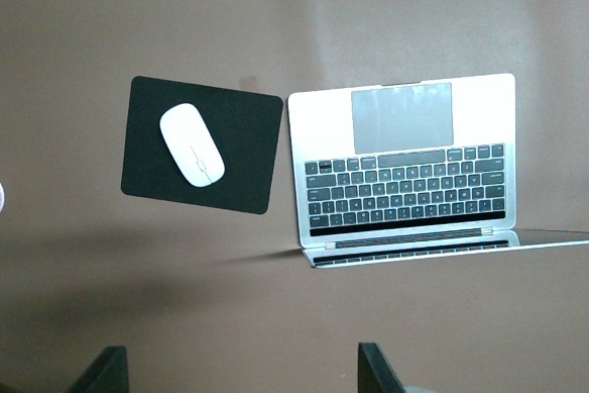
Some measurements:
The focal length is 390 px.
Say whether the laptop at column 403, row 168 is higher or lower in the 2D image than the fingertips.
higher
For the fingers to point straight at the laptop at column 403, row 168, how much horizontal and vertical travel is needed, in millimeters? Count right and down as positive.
192, -80
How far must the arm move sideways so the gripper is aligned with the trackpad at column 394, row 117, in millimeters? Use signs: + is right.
177
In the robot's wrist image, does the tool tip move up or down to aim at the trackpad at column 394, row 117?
up
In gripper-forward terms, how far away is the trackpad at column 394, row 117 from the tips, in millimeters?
371
